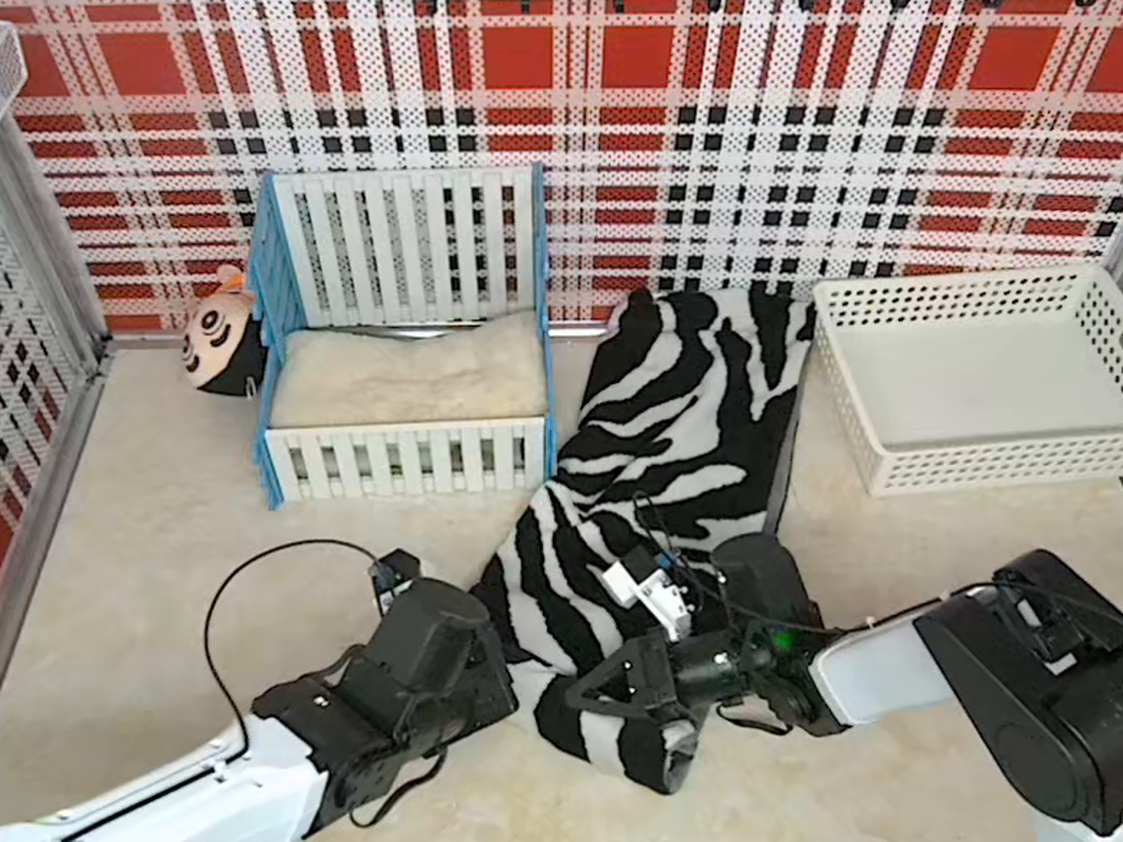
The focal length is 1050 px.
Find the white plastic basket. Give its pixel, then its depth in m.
(1086, 399), 1.182 m
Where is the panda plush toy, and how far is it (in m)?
(222, 347), 1.113 m
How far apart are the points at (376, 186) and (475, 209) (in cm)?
11.1
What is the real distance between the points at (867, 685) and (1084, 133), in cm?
68.5
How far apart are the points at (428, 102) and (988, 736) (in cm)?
77.9
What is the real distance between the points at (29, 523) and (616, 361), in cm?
66.7
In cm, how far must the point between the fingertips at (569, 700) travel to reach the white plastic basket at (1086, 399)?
70.1
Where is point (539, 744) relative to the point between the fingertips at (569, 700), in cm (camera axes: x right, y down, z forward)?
-2.6, 3.9, 0.2
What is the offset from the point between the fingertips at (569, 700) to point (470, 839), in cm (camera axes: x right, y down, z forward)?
-8.3, 10.8, -3.1
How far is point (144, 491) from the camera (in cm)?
110.7
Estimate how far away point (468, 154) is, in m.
1.109
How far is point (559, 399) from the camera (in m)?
1.171
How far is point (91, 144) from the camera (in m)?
1.097
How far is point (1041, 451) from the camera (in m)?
1.052
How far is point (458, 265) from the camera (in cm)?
120.7
